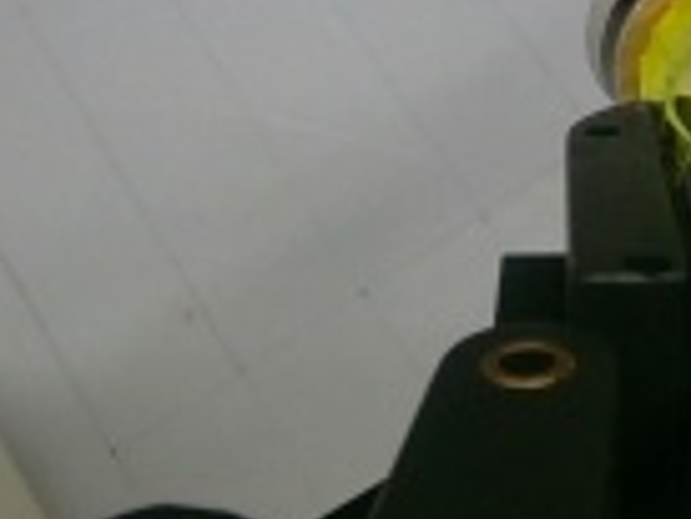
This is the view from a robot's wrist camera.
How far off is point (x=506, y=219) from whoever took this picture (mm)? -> 236 mm
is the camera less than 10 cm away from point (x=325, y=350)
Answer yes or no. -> no
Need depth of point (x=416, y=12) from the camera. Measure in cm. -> 25.4 cm
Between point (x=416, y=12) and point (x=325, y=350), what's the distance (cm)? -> 8.0 cm
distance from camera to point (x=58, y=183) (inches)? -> 10.3 in
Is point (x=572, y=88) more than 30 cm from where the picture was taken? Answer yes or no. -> no
